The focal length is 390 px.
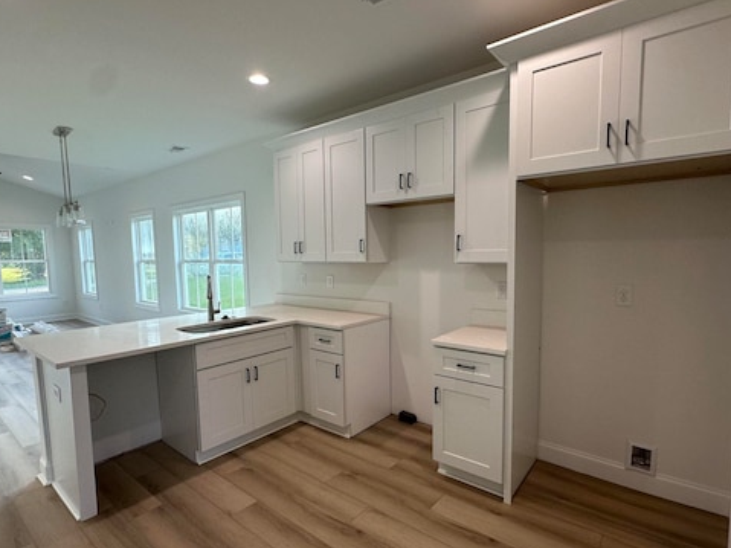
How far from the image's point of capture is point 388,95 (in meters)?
3.23

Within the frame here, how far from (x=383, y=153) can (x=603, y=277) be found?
166 cm

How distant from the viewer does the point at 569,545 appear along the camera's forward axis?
6.00 ft

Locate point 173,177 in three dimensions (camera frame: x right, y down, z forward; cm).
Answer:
(-272, -135, 562)

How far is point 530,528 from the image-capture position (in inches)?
76.7

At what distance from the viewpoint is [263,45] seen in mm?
2445

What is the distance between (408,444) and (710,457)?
1738mm

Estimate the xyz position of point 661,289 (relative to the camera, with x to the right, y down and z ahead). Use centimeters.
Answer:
(163, 9, 213)

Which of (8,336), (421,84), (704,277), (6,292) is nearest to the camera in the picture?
(704,277)

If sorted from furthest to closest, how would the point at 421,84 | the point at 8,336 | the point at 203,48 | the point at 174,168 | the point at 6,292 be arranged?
the point at 6,292, the point at 8,336, the point at 174,168, the point at 421,84, the point at 203,48

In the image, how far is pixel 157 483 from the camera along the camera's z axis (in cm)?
243

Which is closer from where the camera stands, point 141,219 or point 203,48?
point 203,48

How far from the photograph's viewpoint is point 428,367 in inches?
123

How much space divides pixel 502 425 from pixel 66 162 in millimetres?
5520

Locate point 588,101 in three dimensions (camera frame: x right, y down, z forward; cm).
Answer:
(104, -80, 185)

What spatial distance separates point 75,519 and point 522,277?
9.19 ft

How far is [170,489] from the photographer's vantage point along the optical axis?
2.36m

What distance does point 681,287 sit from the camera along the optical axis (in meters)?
2.07

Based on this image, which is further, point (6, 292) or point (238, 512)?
point (6, 292)

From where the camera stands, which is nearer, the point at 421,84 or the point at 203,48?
the point at 203,48

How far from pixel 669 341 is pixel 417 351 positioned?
1647mm

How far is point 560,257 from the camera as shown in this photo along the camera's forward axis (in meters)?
2.45

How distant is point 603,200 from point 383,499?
2158mm
